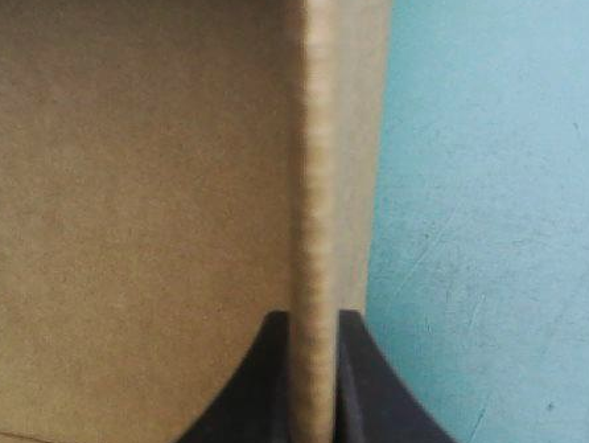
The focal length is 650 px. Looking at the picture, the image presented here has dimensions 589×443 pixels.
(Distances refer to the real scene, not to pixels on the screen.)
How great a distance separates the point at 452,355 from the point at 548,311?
0.061 meters

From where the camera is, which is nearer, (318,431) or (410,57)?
(318,431)

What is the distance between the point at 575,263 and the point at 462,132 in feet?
0.349

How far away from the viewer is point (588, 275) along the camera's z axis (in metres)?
0.380

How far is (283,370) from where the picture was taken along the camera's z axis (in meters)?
0.097

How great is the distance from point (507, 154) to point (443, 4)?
0.122m

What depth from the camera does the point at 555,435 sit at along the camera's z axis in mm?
360

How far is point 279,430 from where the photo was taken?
0.268 feet

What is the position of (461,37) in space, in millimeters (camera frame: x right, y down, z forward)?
(115, -127, 444)

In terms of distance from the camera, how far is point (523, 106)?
1.377 feet

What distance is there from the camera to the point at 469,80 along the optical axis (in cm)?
43.4

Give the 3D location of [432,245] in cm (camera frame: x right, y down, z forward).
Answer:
(8.6, 1.5, 40.5)

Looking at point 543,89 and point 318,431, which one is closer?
point 318,431

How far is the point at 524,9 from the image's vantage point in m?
0.440

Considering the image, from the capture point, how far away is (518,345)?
0.377m

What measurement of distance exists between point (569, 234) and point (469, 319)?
0.079 metres

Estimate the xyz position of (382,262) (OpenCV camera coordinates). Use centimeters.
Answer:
(5.5, 2.6, 40.9)

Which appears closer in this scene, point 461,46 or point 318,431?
point 318,431

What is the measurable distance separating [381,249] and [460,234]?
0.050m

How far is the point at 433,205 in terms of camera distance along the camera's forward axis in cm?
41.3

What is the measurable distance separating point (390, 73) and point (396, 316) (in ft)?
0.552
